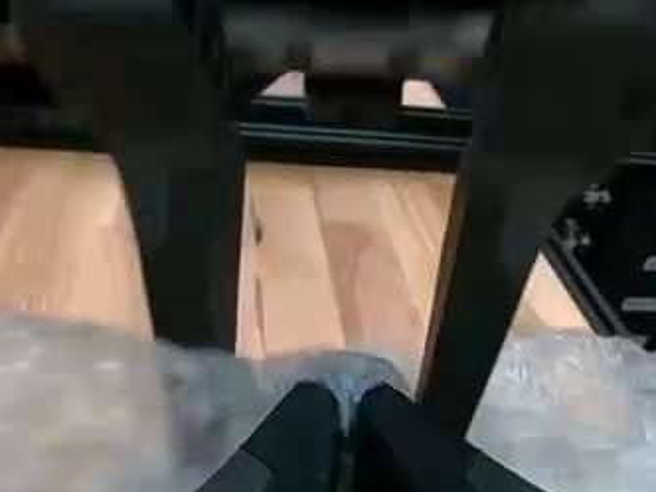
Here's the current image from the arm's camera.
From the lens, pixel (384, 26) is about 120 millimetres away.
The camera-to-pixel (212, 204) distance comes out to 113 millimetres.
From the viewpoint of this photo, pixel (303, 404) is 88 millimetres away.
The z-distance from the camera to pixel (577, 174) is 109 millimetres.
